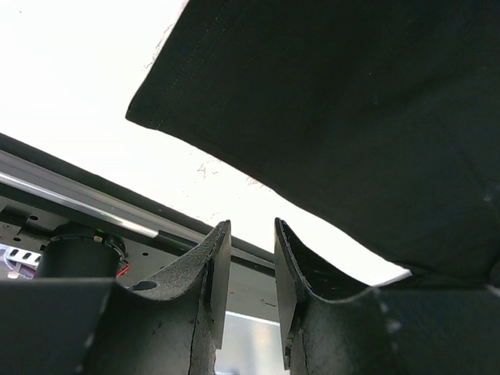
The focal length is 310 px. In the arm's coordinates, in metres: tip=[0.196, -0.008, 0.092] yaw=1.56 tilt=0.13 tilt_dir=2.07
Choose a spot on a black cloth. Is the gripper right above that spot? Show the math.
Black cloth: at (358, 107)
Going straight down, the gripper lands at: (238, 125)
Offset right in the picture ≈ 0.082 m
Offset up in the picture ≈ 0.008 m
Picture right, in the arm's axes = (cos(yaw), sin(yaw)) = (cos(1.56), sin(1.56)) = (0.011, 1.000)
Picture up, in the arm's axes = (-sin(yaw), cos(yaw)) = (-1.000, 0.011)
Move = offset right * picture right + offset up * picture up = 0.082 * (0.011, 1.000) + 0.008 * (-1.000, 0.011) = (-0.007, 0.082) m
Goal = tip + move = (0.196, -0.008) + (-0.007, 0.082) = (0.189, 0.074) m
Distance to move = sqrt((-0.007)^2 + 0.082^2) = 0.082 m
Lined up (within 0.02 m)? 0.082 >= 0.02, so no
